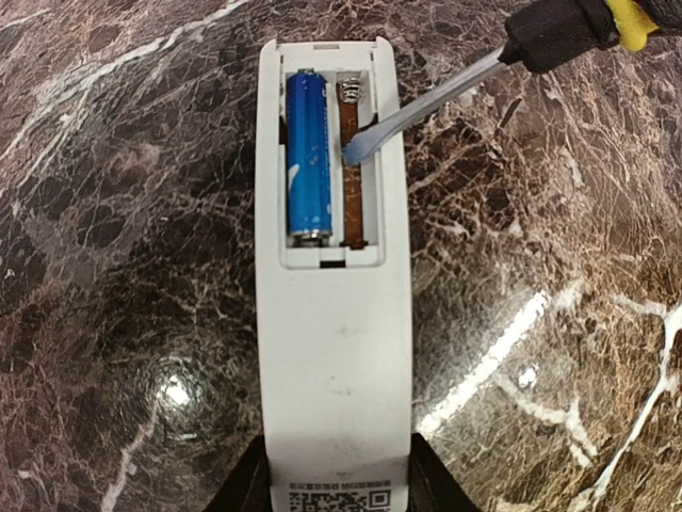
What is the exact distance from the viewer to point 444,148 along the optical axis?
110 mm

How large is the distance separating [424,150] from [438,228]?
0.03 metres

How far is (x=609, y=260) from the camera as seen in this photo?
10.8 centimetres

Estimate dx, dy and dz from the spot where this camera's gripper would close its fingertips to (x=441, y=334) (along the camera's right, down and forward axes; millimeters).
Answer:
(30, -31, 11)

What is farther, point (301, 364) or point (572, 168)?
point (572, 168)

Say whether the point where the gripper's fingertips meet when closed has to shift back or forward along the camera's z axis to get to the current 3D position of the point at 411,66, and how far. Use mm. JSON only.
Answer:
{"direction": "forward", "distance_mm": 21}

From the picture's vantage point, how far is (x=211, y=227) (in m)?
0.10

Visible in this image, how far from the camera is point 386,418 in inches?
3.10

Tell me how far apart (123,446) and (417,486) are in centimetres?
9.3

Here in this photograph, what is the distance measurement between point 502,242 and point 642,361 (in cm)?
8.3

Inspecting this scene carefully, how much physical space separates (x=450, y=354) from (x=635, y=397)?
89 millimetres

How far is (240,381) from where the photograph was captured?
3.96 inches

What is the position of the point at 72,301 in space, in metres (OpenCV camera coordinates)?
(-0.087, 0.015, 0.101)

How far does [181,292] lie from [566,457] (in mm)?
144

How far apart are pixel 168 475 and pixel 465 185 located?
0.439ft

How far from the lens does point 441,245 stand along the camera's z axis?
107 millimetres

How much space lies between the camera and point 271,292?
3.19 inches

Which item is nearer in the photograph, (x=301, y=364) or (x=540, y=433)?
(x=301, y=364)

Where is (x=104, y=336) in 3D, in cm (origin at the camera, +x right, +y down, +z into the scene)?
(-7.3, 2.5, 10.0)

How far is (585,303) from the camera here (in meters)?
0.11

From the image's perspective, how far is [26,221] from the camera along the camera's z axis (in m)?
0.10

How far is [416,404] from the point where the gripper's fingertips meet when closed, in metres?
0.03

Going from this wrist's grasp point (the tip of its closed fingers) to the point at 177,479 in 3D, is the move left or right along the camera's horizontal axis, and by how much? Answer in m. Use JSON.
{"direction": "left", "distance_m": 0.052}

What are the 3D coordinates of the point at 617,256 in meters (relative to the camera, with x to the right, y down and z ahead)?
(0.107, 0.000, 0.109)
